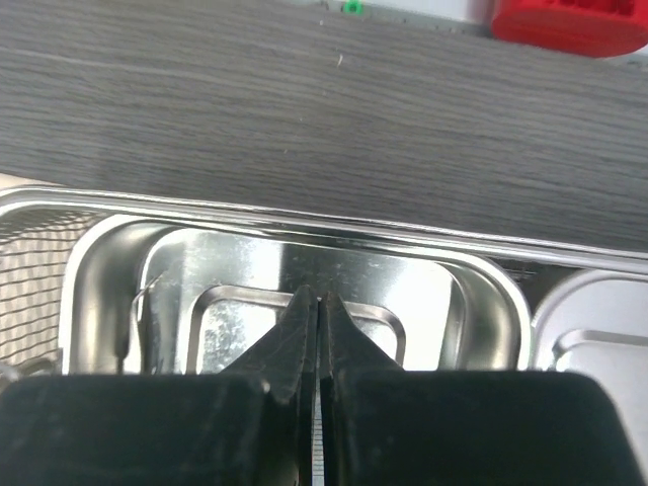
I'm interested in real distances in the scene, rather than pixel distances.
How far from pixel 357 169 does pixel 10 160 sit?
157 millimetres

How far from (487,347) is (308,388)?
12.2cm

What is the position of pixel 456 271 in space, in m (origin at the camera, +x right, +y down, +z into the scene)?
(0.055, 0.012, 0.182)

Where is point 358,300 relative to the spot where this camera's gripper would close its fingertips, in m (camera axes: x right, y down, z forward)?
(0.017, 0.005, 0.042)

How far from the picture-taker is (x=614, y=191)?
0.628 feet

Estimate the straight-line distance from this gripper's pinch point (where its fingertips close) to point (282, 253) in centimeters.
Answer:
4.6

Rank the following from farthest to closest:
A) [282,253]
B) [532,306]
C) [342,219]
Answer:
[282,253] → [532,306] → [342,219]

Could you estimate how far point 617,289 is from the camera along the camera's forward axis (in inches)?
7.37

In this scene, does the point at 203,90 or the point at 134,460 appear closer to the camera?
the point at 134,460

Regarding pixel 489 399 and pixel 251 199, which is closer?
pixel 489 399

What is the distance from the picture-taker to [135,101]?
0.195 meters

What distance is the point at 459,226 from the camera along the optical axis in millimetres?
195

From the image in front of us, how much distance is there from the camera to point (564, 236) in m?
0.193

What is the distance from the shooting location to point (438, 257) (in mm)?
139

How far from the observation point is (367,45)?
0.191 m

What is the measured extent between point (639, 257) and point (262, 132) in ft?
0.484

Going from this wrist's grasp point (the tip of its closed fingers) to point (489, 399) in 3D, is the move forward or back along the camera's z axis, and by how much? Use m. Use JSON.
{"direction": "back", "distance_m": 0.116}

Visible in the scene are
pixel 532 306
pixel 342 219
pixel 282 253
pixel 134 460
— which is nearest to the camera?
pixel 134 460

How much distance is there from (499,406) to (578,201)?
0.626ft

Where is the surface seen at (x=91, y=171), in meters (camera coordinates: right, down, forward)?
(-0.105, -0.032, 0.197)

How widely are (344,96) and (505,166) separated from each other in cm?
7.7

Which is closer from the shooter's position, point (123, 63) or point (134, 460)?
point (134, 460)

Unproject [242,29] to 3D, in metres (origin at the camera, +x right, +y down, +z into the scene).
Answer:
(-0.036, -0.093, 0.192)

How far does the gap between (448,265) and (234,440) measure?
0.162 m

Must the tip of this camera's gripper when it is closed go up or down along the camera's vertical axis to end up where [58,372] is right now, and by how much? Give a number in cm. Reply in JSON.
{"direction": "down", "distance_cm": 2.6}

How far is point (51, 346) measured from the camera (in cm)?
15.4

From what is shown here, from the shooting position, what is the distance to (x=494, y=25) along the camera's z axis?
18.7cm
